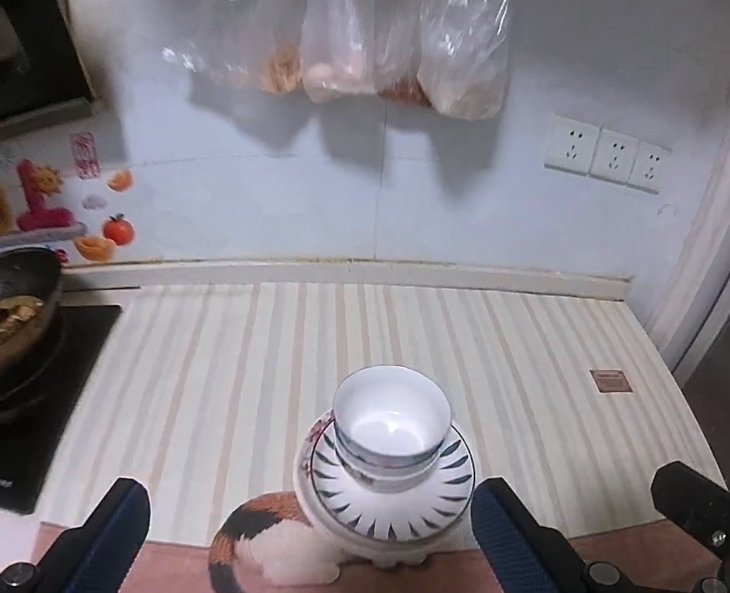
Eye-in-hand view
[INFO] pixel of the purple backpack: not in frame
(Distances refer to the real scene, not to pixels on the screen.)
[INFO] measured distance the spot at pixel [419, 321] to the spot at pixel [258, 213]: 0.32 m
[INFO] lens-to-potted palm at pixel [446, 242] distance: not in view
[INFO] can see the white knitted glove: no
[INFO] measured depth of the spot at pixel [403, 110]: 0.61 m
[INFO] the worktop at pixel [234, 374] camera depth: 0.60 m
